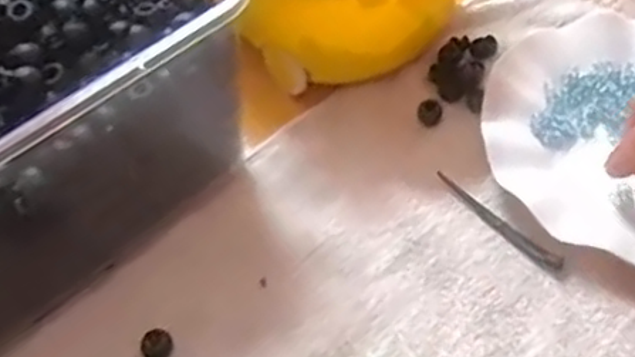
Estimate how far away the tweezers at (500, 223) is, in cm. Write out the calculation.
Edge pixels: (436, 173), (563, 264)
Physical size parallel to the image plane ≈ 8.8 cm
Size in pixels = √((563 − 436)² + (264 − 173)²) = 156 px
Focal length ≈ 830 px
Distance = focal length × physical size ÷ size in pixels = 830 × 8.8 ÷ 156 = 46.8 cm
